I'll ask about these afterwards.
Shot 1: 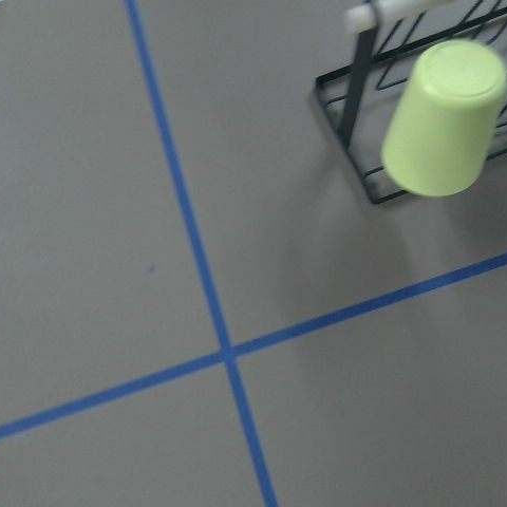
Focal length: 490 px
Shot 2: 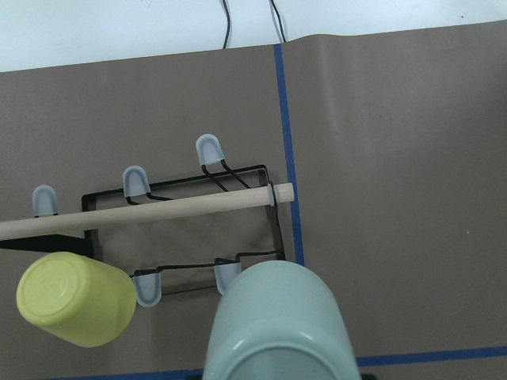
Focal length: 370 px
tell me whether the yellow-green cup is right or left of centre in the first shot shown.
Right.
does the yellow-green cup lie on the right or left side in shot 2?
Left.
